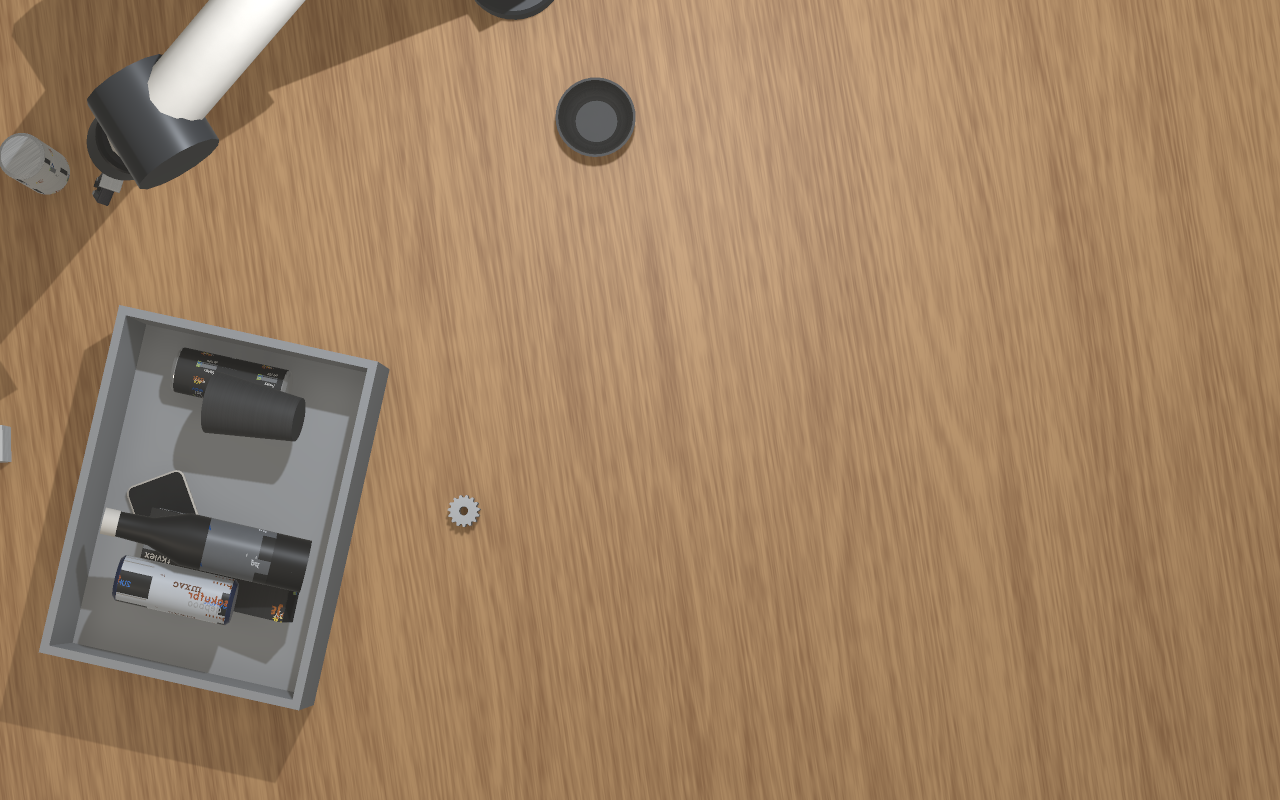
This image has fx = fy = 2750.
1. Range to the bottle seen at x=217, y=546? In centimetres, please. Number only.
306
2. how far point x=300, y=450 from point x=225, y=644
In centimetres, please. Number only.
24
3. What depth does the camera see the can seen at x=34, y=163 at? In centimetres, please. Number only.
310
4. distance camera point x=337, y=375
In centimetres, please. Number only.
321
